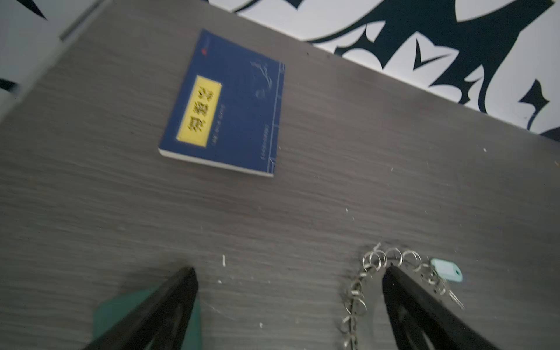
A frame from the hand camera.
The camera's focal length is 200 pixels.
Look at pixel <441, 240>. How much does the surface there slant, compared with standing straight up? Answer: 90°
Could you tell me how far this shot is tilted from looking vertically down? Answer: 26°
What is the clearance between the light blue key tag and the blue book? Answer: 9.6 in
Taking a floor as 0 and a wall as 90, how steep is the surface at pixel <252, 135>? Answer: 4°
